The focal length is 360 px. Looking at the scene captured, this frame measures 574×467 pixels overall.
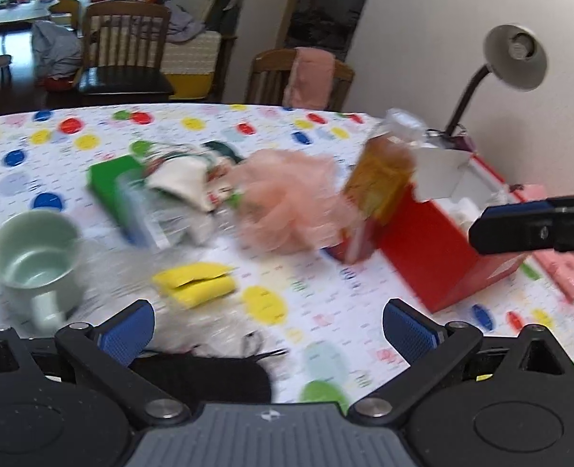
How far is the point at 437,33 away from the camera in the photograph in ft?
3.091

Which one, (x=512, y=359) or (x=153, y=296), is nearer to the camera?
(x=512, y=359)

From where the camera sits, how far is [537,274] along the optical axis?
0.562 metres

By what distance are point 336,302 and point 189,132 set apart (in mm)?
373

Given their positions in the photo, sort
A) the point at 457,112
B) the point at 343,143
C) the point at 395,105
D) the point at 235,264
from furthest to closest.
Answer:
the point at 395,105 > the point at 457,112 > the point at 343,143 > the point at 235,264

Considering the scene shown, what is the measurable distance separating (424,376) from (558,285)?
0.708 metres

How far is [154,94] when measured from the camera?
55.91 inches

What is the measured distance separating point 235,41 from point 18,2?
2748mm

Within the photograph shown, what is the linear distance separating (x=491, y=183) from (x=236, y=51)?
76.39 inches

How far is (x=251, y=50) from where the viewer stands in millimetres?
2088

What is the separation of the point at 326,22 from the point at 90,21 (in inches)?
106.15

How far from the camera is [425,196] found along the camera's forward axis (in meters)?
0.614

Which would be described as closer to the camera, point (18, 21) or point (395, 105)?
point (395, 105)

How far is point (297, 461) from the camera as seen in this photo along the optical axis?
48mm

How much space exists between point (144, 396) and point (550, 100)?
41.19 inches

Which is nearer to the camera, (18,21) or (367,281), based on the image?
(367,281)

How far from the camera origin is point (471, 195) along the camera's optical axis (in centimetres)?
61.6

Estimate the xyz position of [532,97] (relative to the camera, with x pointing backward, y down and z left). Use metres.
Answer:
(-0.752, -0.356, -0.674)

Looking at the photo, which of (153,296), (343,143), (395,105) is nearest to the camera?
(153,296)

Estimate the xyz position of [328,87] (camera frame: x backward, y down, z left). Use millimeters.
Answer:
(-1247, -541, -159)

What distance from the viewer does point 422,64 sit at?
1027mm

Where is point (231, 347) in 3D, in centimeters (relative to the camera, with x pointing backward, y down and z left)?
(-30.4, 10.1, 4.8)

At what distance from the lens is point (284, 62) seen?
1140mm
